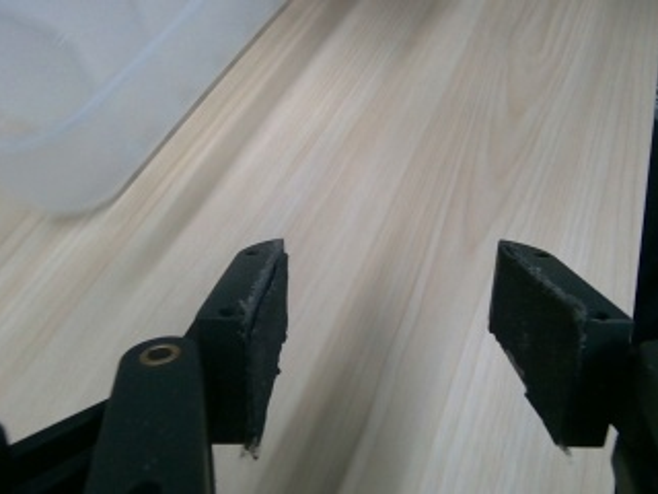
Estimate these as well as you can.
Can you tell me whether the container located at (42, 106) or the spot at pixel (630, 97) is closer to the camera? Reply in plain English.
Between the container located at (42, 106) and the spot at pixel (630, 97), the one more in the foreground is the container located at (42, 106).
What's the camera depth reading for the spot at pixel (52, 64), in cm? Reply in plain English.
From the look of it, the spot at pixel (52, 64) is 20.3 centimeters from the camera.
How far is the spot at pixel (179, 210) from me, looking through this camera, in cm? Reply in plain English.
Seen from the camera, the spot at pixel (179, 210) lies at a depth of 17.7 centimeters.
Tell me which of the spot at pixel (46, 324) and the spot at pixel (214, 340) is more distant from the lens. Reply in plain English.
Ranking the spot at pixel (46, 324) and the spot at pixel (214, 340) by depth, the farther comes out as the spot at pixel (46, 324).
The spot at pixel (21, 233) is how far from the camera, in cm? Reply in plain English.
The spot at pixel (21, 233) appears at a camera distance of 16.7 centimeters.
